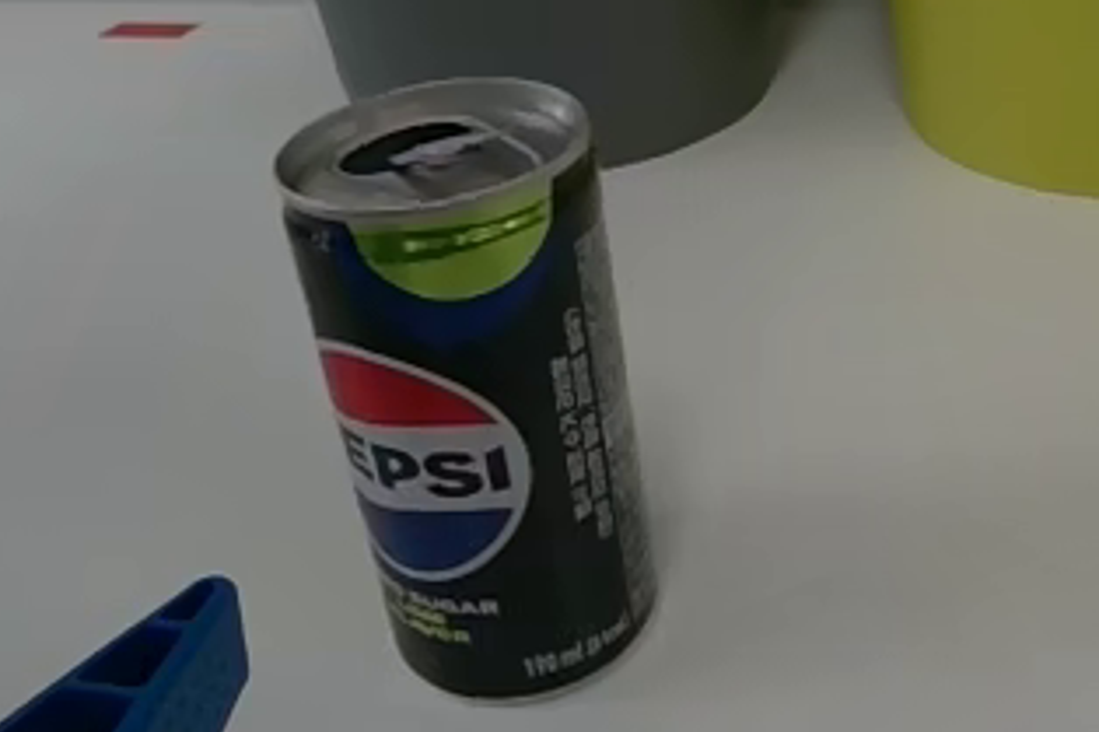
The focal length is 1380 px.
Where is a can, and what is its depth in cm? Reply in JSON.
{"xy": [460, 299], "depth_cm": 21.3}
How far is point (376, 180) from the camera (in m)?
0.220
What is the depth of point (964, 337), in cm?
35.3
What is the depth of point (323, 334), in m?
0.224
